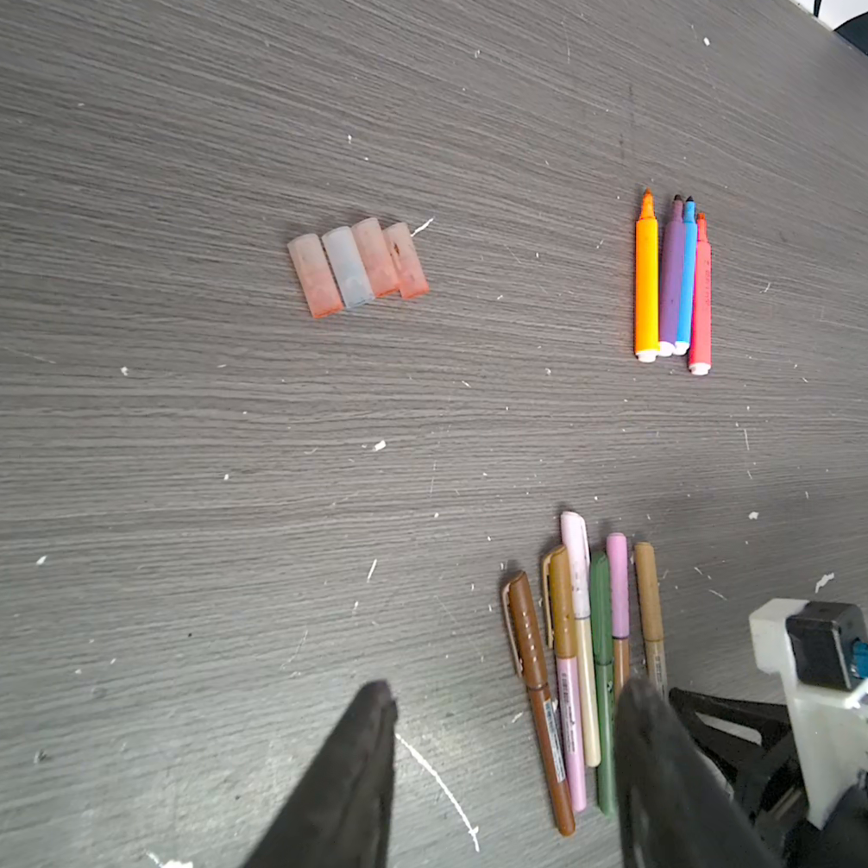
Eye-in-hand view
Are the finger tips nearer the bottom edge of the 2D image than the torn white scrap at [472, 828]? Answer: No.
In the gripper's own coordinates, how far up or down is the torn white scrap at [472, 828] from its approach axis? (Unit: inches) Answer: The gripper should go 9.5in down.
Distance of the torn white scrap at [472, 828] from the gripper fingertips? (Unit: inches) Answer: I estimate 10.5in.
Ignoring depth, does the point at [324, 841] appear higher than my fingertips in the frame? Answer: No.
